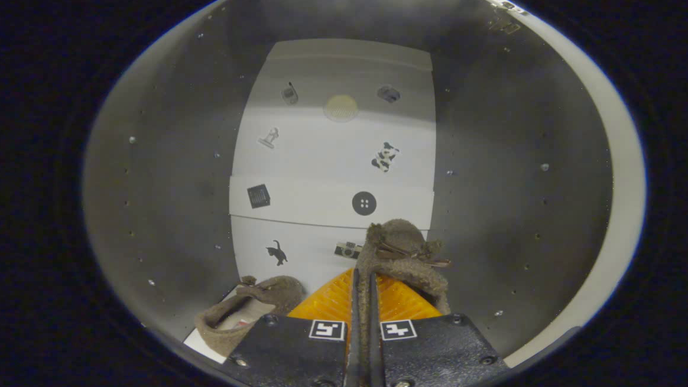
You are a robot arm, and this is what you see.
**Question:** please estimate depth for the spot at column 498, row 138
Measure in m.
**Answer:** 0.145

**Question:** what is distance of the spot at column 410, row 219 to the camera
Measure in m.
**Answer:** 0.295

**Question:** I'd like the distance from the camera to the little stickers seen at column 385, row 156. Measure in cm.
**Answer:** 29.8

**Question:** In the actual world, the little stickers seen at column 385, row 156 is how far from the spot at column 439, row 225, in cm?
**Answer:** 15.1

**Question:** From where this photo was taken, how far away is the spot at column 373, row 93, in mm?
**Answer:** 298

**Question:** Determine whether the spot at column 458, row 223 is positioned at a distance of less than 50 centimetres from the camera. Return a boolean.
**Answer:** True

